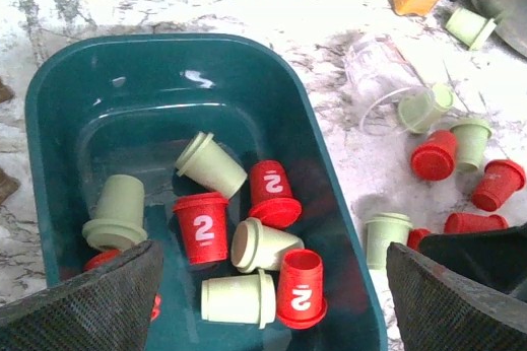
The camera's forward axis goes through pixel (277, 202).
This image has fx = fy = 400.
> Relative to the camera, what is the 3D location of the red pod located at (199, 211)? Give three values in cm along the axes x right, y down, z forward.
(-4.8, 0.6, 24.5)
